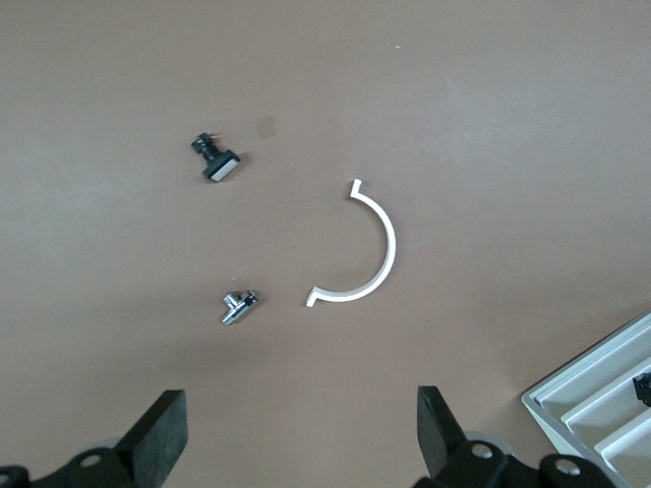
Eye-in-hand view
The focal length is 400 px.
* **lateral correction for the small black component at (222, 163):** left
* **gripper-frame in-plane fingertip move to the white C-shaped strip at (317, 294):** 0.6cm to the left / 3.9cm down
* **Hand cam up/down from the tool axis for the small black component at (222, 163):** up
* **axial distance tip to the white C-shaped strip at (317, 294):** 40.3cm
